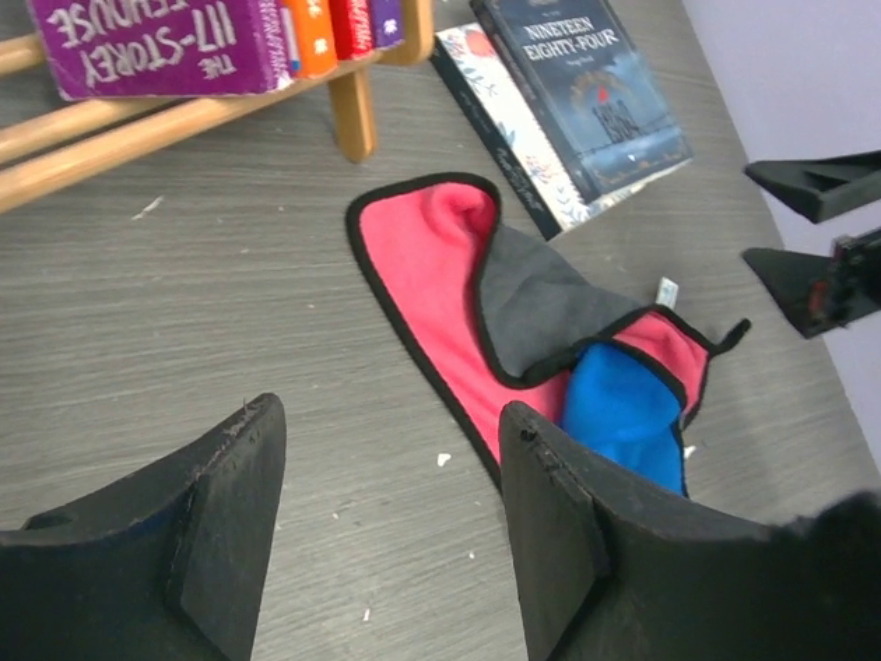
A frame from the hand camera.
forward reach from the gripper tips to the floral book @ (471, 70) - 0.411 meters.
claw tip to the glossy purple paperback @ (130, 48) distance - 0.257 meters.
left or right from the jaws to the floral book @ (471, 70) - Right.
